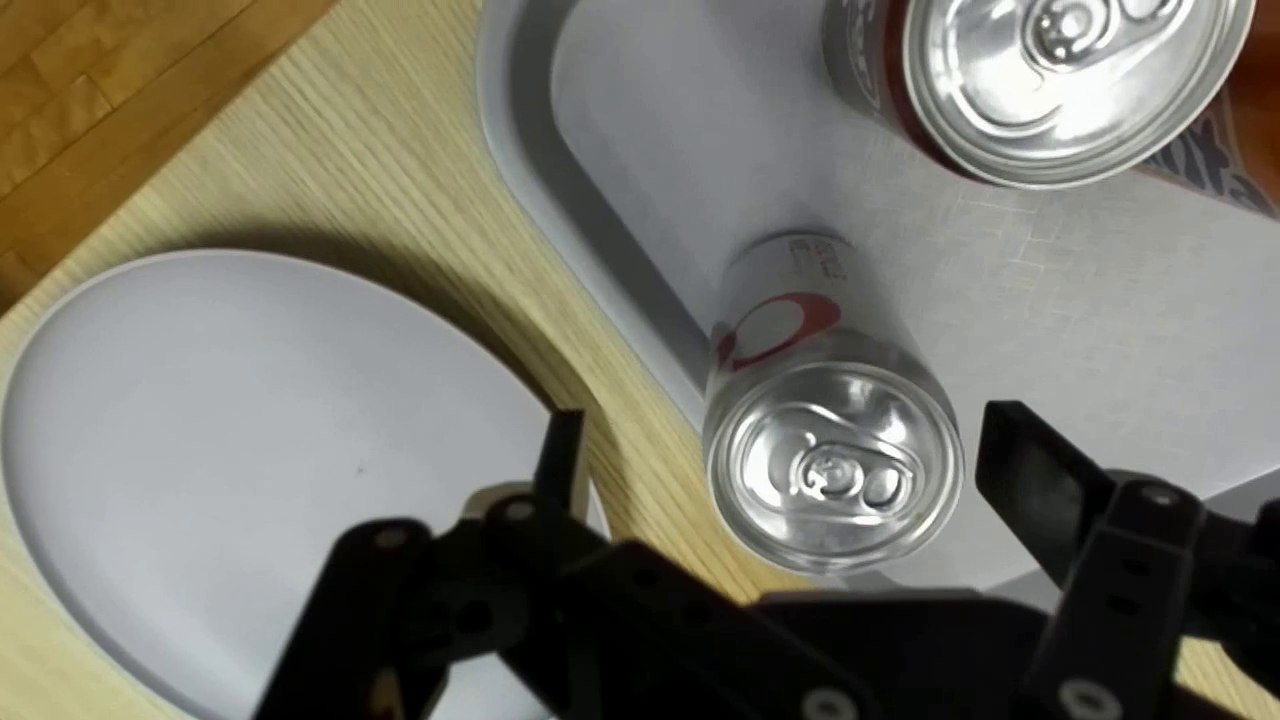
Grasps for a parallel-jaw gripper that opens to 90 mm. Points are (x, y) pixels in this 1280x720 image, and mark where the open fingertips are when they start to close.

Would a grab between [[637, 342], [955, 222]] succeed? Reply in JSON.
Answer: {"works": false, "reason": "slips"}

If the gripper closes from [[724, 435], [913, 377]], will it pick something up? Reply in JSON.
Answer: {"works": false, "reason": "too_narrow"}

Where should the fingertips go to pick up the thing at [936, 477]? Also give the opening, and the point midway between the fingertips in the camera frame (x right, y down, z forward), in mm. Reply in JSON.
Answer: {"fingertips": [[669, 436], [976, 375]], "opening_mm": 77, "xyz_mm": [43, 14, 184]}

